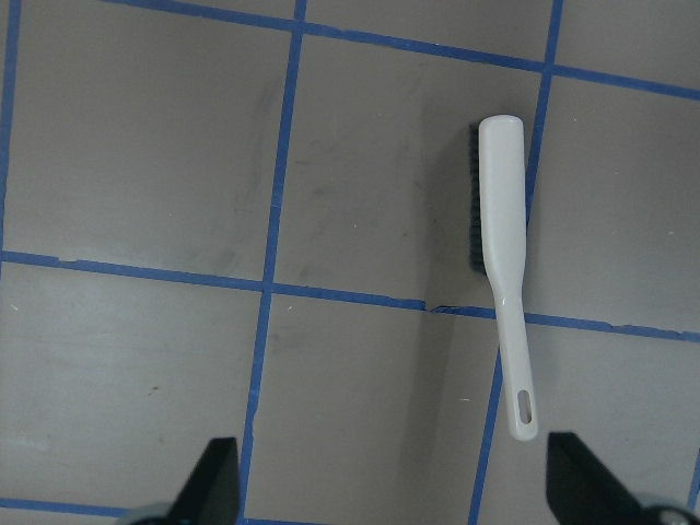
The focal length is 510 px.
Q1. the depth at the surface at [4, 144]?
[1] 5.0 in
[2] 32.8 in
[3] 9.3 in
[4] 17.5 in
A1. [4] 17.5 in

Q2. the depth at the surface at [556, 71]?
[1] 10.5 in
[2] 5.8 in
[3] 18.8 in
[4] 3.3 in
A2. [3] 18.8 in

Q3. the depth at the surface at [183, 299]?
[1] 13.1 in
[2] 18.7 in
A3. [2] 18.7 in

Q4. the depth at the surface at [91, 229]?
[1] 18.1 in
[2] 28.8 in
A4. [1] 18.1 in

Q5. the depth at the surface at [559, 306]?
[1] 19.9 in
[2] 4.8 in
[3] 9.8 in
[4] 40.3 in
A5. [1] 19.9 in

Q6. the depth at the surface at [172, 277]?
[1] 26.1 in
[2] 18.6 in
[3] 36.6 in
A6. [2] 18.6 in

